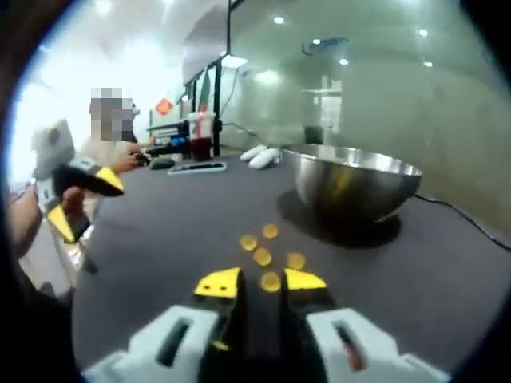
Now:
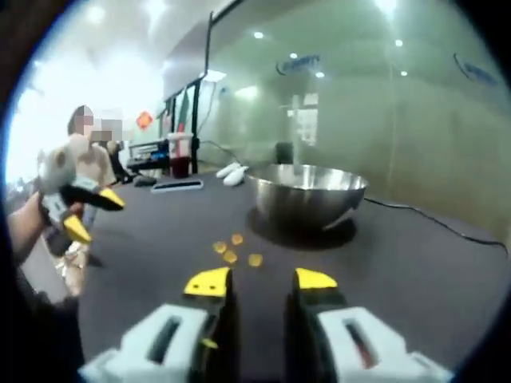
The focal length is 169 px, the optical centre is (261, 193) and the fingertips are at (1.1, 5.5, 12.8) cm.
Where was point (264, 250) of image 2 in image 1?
[304, 246]
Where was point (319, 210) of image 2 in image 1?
[371, 196]
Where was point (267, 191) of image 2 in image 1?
[311, 167]
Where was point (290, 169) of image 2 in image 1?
[331, 150]
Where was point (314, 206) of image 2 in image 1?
[365, 190]
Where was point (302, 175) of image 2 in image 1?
[345, 158]
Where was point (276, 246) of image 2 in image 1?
[317, 241]
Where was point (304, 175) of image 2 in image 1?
[348, 158]
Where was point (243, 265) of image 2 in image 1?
[278, 267]
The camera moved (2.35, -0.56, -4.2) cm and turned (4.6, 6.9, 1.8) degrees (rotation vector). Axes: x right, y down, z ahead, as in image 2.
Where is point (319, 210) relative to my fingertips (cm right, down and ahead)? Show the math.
In image 1: (371, 196)
Lens distortion: too large to triangulate
Depth ≈ 18.6 cm
Right of the camera ≈ 6.7 cm
Down from the camera ≈ 2.0 cm
From the fingertips = (right, down, depth) - fingertips = (6.7, 2.0, 18.6) - (1.1, 5.5, 12.8) = (5.6, -3.5, 5.8) cm
Between the fingers? no
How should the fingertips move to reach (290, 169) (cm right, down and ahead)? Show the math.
In image 1: (331, 150)
Lens distortion: too large to triangulate
Depth ≈ 34.8 cm
Right of the camera = (x - centre x) × depth / focal length = (290 - 261) × 34.8 / 169 = 6.0 cm
Down from the camera = (y - centre y) × depth / focal length = (169 - 193) × 34.8 / 169 = -4.9 cm
From the fingertips = (right, down, depth) - fingertips = (6.0, -4.9, 34.8) - (1.1, 5.5, 12.8) = (4.9, -10.4, 22.0) cm
Between the fingers? no
